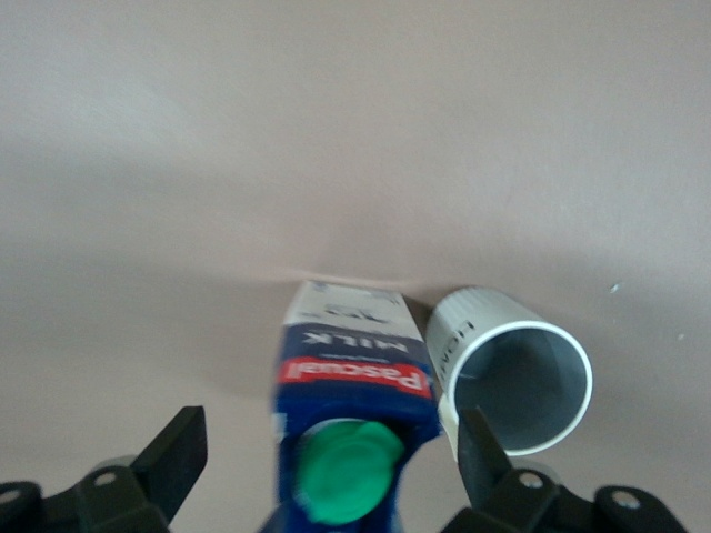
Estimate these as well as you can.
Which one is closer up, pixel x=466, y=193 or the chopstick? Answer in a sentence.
I don't see the chopstick anywhere in the frame.
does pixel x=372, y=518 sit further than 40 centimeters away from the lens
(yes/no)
no
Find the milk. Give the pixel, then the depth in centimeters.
x=352, y=384, 20 centimeters
